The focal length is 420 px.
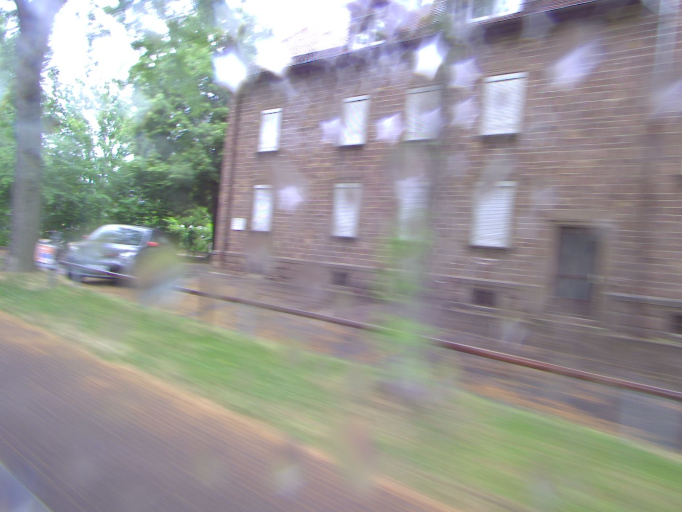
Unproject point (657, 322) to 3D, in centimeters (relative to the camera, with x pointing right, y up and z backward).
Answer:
(778, -157, -980)

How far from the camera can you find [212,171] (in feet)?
77.9

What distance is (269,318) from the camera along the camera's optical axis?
847cm

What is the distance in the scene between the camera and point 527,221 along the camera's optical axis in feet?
38.8

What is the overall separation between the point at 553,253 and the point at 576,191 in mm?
1725

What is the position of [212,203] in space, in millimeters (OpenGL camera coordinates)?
(-8540, 3360, -28778)

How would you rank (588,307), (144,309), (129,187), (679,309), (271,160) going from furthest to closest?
(129,187)
(271,160)
(588,307)
(679,309)
(144,309)

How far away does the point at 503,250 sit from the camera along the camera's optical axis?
12.1 meters

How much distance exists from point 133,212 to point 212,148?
5.28 meters

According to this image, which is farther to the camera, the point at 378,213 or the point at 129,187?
the point at 129,187

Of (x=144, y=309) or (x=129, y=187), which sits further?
(x=129, y=187)

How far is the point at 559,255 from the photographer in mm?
11472

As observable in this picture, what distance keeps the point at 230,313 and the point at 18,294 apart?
361 centimetres

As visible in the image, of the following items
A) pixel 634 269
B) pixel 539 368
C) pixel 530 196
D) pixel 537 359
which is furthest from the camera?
pixel 530 196

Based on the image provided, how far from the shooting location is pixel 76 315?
6721mm

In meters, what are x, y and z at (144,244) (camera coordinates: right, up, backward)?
(-5.14, 0.28, -11.45)

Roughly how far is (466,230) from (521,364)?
6925 millimetres

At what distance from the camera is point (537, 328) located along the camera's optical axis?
10760 millimetres

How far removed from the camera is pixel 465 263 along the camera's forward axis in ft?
42.2

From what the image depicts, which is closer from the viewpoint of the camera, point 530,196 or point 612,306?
point 612,306

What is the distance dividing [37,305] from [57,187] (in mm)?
14895

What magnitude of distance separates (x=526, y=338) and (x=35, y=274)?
10.4 meters

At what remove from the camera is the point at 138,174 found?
2328 centimetres
